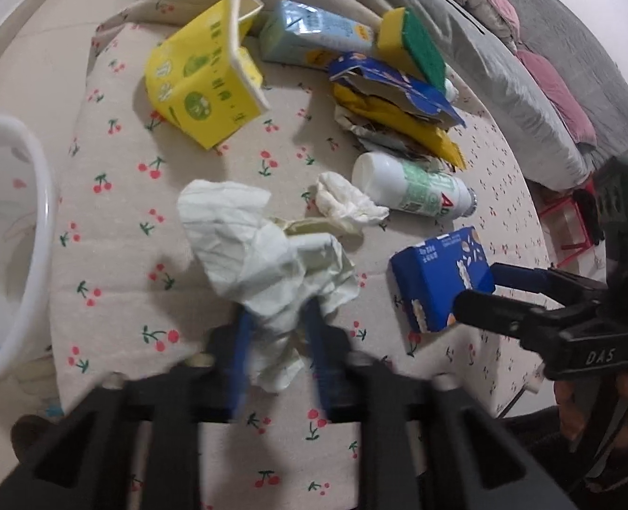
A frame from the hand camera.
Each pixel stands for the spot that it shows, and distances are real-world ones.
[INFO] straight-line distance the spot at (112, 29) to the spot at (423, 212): 11.9 inches
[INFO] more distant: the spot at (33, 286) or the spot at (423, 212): the spot at (423, 212)
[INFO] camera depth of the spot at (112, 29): 5.7 inches
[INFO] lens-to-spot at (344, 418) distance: 2.8 inches
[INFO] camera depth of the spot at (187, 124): 5.3 inches
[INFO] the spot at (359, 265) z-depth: 7.0 inches
